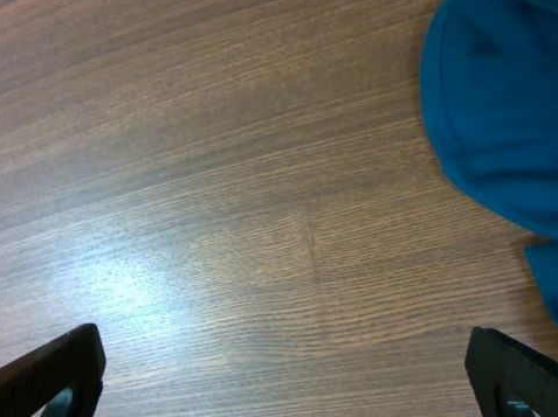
finger alignment to the blue shirt at [548, 65]: Right by 0.155 meters, up by 0.053 meters
forward gripper travel left to the blue shirt at [548, 65]: 0.174 meters
